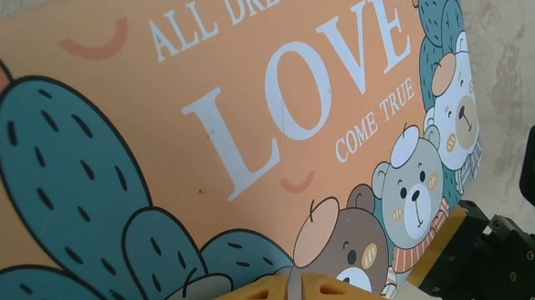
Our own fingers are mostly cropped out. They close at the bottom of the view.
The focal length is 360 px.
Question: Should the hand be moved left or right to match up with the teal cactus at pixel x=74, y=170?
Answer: Left.

